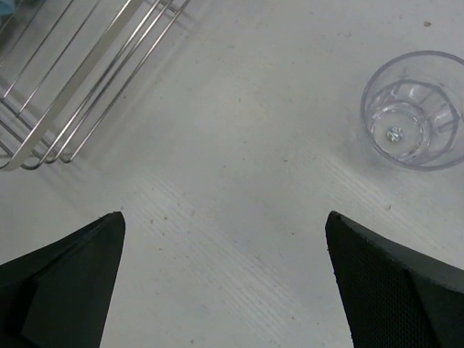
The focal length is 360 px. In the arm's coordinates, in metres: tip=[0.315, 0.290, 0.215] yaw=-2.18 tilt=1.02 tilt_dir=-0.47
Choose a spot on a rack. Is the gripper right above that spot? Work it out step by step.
Rack: pixel (79, 38)
Going straight down, the gripper lands at: (272, 213)
Gap right in the picture ≈ -0.217 m
Gap up in the picture ≈ 0.200 m
Picture right, in the arm's axes = (cos(yaw), sin(yaw)) = (cos(-2.18), sin(-2.18)) = (-0.572, -0.820)
Picture up, in the arm's axes = (-sin(yaw), cos(yaw)) = (0.820, -0.572)
Move = gap right × picture right + gap up × picture up = -0.217 × (-0.572, -0.820) + 0.200 × (0.820, -0.572) = (0.288, 0.064) m
Target = tip + move = (0.315, 0.290) + (0.288, 0.064) = (0.603, 0.354) m
Distance to move = √(0.288² + 0.064²) = 0.295 m
Lined up (within 0.02 m)? 0.295 ≥ 0.02, so no
